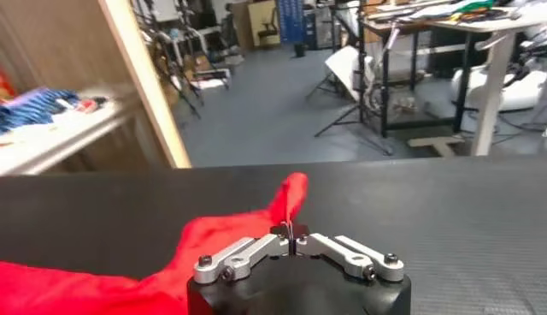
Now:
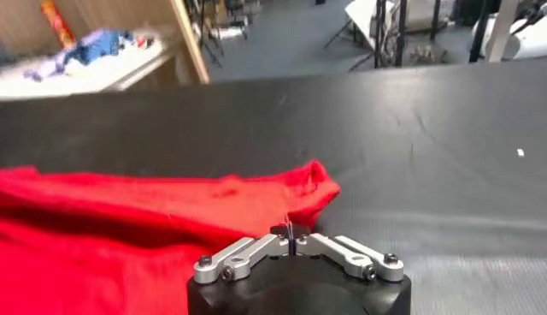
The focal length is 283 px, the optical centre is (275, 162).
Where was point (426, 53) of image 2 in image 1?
[409, 105]
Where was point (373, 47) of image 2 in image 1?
[356, 100]
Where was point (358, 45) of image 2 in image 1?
[341, 96]
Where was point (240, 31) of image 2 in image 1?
[221, 82]
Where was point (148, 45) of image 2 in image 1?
[96, 108]
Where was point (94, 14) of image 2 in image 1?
[43, 68]
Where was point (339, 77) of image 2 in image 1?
[340, 175]
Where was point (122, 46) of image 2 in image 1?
[61, 110]
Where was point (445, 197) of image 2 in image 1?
out of view
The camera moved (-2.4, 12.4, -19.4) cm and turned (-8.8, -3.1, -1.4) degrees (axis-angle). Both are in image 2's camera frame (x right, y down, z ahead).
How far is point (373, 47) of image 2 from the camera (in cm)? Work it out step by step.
Match in image 1: (356, 100)
Lens distortion: small
With the camera's turn undone = (356, 100) rotated by (8.8, 3.1, 1.4) degrees = (379, 53)
Disparity in x = 379 − 373 = 6 px, too small to triangulate
Estimated depth ≈ 279.1 cm
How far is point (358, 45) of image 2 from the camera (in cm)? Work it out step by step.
Match in image 1: (341, 96)
Lens distortion: small
With the camera's turn undone = (341, 96) rotated by (8.8, 3.1, 1.4) degrees = (363, 49)
Disparity in x = 363 − 358 = 5 px, too small to triangulate
Estimated depth ≈ 302.6 cm
